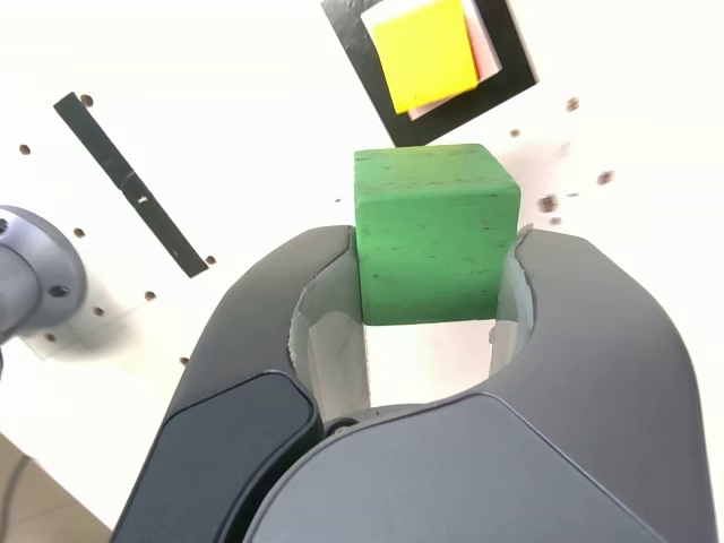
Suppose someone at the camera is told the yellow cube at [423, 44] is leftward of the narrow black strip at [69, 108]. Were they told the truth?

No

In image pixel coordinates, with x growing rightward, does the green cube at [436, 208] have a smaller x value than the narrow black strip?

No

